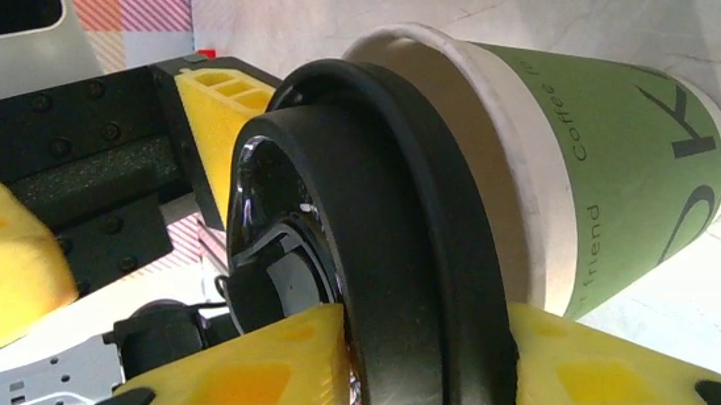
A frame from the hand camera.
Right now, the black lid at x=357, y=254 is 2.8 cm from the gripper tips.
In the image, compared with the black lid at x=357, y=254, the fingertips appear lower.
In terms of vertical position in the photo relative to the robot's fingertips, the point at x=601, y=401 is further down.
